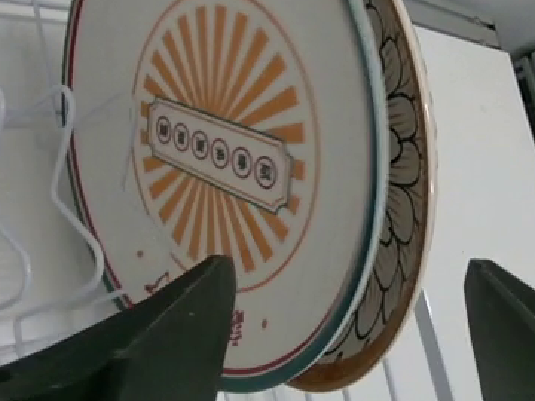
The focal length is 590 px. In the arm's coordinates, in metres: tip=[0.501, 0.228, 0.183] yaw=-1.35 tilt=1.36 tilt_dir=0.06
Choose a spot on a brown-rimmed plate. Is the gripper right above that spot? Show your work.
Brown-rimmed plate: pixel (400, 165)
Going straight down, the gripper lands at: (105, 367)
Gap right in the picture ≈ 0.033 m
Gap up in the picture ≈ 0.046 m
Picture right, in the arm's axes = (cos(yaw), sin(yaw)) = (cos(-1.35), sin(-1.35)) = (0.219, -0.976)
Picture up, in the arm's axes = (-sin(yaw), cos(yaw)) = (0.976, 0.219)
Move = gap right * picture right + gap up * picture up = 0.033 * (0.219, -0.976) + 0.046 * (0.976, 0.219) = (0.052, -0.022) m
Target = tip + move = (0.501, 0.228) + (0.052, -0.022) = (0.553, 0.206) m
Length of the move = sqrt(0.052^2 + (-0.022)^2) = 0.056 m
Lined up (within 0.02 m)? 0.056 >= 0.02, so no
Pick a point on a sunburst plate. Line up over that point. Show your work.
Sunburst plate: pixel (225, 121)
Going straight down, the gripper lands at: (105, 367)
Gap right in the picture ≈ -0.005 m (as if seen from straight overhead; perspective puts the point's pixel right of the landing spot)
Gap up in the picture ≈ 0.080 m
Picture right, in the arm's axes = (cos(yaw), sin(yaw)) = (cos(-1.35), sin(-1.35)) = (0.219, -0.976)
Picture up, in the arm's axes = (-sin(yaw), cos(yaw)) = (0.976, 0.219)
Move = gap right * picture right + gap up * picture up = -0.005 * (0.219, -0.976) + 0.080 * (0.976, 0.219) = (0.077, 0.022) m
Target = tip + move = (0.501, 0.228) + (0.077, 0.022) = (0.578, 0.250) m
Length of the move = sqrt(0.077^2 + 0.022^2) = 0.080 m
Lined up before the move (within 0.02 m)? 0.080 >= 0.02, so no
